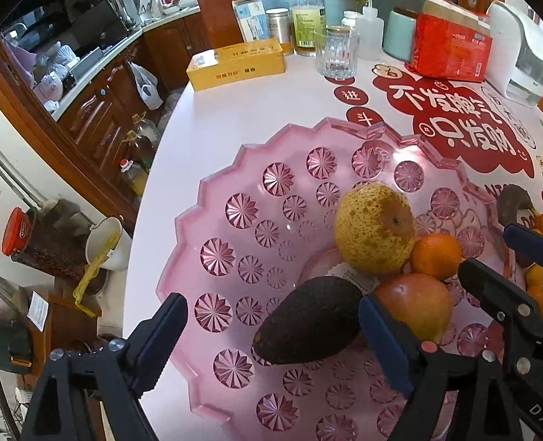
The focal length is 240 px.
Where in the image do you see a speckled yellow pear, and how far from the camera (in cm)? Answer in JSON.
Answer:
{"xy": [374, 228], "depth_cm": 15.1}

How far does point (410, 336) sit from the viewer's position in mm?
72

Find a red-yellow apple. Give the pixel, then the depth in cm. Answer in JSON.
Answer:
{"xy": [417, 303], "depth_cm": 11.8}

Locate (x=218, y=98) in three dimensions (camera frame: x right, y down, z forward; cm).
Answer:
(-9.1, -21.3, 37.0)

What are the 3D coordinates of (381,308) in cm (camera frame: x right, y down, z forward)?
(4.9, 3.9, 9.3)

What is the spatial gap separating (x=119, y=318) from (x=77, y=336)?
0.848 ft

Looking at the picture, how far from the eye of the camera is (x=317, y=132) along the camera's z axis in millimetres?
203

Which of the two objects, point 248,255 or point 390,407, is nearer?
point 390,407

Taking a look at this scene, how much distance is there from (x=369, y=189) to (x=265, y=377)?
0.155m

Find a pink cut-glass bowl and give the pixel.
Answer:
(233, 171)

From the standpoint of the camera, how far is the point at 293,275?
0.203 metres

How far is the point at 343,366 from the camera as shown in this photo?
0.505 feet

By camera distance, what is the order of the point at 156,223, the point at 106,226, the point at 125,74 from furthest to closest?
the point at 125,74, the point at 106,226, the point at 156,223

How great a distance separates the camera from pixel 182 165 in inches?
11.67

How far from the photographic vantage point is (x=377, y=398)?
0.123m

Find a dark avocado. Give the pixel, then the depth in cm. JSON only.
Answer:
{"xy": [310, 318], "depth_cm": 13.6}

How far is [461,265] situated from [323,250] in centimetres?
12.8

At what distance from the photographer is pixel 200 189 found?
0.603 feet

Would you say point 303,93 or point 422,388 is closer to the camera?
point 422,388

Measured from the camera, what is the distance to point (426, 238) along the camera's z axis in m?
0.153

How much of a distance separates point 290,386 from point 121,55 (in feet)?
5.918
